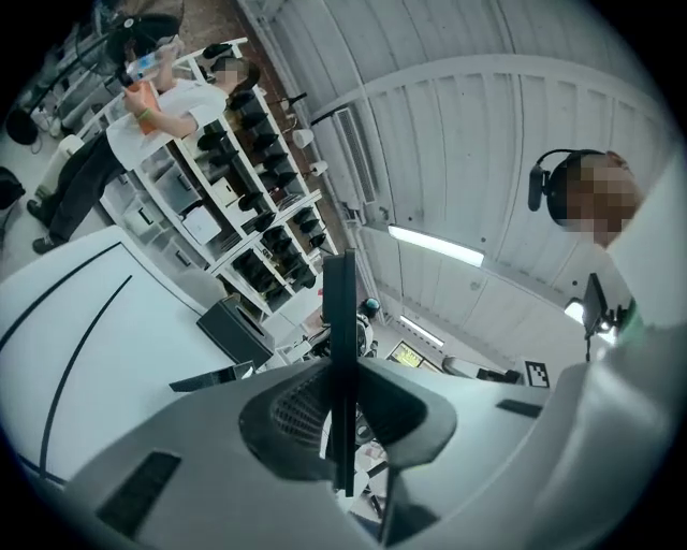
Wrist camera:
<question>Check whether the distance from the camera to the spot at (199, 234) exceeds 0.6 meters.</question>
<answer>Yes</answer>
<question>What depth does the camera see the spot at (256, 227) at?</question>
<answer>The spot at (256, 227) sits about 152 centimeters away.</answer>
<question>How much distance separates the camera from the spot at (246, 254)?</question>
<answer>158 centimeters, roughly.</answer>
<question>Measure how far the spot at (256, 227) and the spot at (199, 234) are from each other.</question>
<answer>Estimated: 57 centimeters.</answer>
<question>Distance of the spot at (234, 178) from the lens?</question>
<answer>Approximately 162 centimeters.</answer>
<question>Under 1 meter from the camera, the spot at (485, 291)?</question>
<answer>No</answer>
